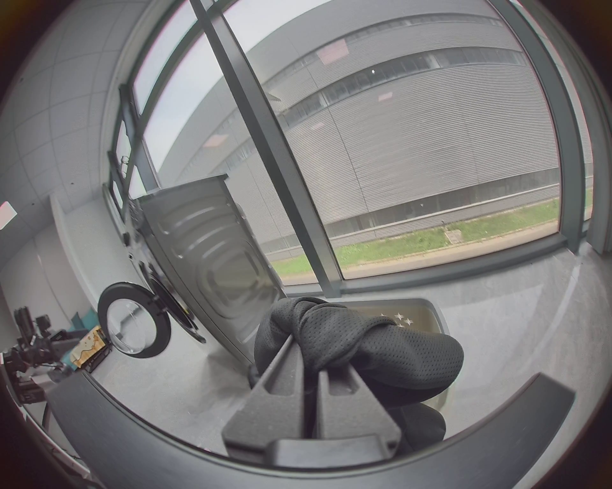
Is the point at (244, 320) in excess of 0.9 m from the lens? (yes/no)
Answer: no
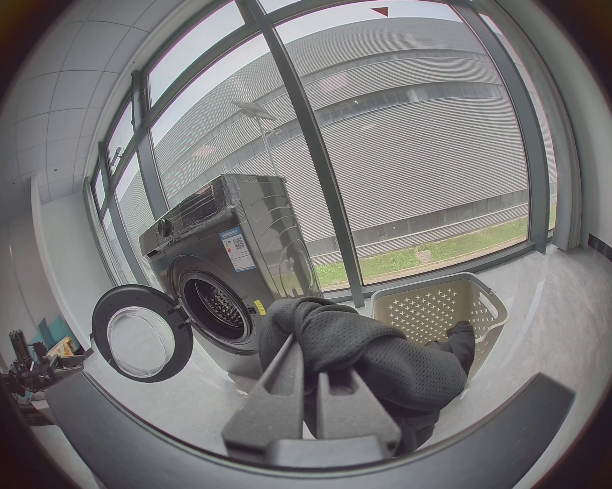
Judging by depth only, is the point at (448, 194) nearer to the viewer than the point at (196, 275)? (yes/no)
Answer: no
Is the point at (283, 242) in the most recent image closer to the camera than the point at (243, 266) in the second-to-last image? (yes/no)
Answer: yes
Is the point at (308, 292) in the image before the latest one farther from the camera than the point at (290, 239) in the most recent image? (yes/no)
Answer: yes
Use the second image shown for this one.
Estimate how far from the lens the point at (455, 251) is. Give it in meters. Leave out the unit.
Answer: 0.837
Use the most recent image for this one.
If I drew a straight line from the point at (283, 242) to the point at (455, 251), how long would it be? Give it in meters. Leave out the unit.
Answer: 1.074
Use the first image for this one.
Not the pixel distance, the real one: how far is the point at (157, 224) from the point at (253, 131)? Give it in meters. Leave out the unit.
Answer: 0.526
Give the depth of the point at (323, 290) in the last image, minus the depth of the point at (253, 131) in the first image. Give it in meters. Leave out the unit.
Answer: 0.515
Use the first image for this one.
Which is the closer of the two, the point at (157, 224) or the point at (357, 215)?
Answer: point at (157, 224)
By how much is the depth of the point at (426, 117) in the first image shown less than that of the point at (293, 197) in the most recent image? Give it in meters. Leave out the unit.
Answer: 0.491
